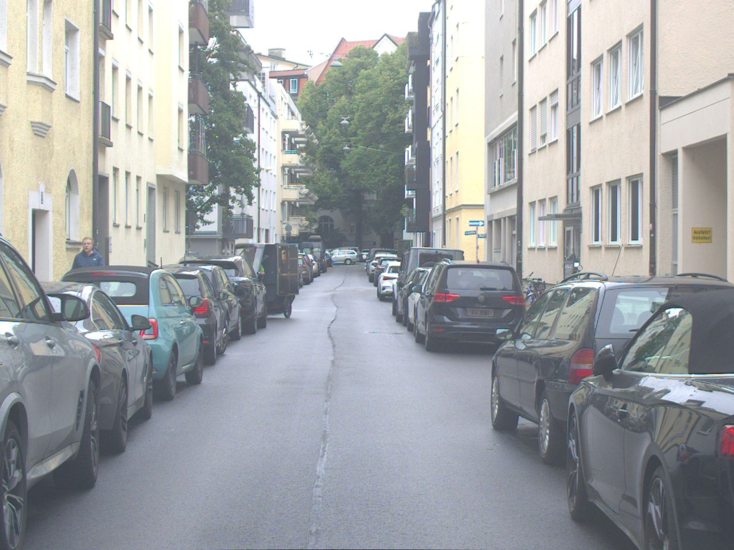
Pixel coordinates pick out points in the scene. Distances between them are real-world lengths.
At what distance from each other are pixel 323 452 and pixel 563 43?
102 ft

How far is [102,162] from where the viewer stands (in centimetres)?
3720

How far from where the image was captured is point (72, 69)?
33.3 meters

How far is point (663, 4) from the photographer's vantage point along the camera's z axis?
92.9ft

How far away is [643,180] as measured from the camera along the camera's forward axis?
101 ft

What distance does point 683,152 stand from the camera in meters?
26.8

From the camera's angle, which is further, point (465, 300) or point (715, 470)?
point (465, 300)

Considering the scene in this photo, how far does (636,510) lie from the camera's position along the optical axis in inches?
293

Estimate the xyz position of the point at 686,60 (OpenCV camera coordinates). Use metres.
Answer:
(5.52, -3.70, 27.30)

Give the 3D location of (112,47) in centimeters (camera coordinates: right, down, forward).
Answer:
(-623, -553, 3839)

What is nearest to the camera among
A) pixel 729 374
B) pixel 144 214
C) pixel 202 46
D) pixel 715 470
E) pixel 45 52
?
pixel 715 470

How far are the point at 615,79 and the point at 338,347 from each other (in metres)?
10.8

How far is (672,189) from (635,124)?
13.7 feet

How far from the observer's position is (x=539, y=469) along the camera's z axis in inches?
468

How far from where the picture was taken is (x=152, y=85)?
46195mm

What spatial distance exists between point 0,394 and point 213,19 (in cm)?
5114

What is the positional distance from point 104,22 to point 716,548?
109 ft

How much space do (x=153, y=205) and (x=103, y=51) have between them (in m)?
10.7

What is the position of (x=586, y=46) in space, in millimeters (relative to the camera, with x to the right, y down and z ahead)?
(5443, -5610, 38982)

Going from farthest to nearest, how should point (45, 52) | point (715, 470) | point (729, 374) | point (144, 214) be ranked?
point (144, 214) > point (45, 52) > point (729, 374) > point (715, 470)

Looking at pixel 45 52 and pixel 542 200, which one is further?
pixel 542 200

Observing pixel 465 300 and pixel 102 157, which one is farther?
pixel 102 157

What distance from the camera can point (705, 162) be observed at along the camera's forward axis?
25.7m
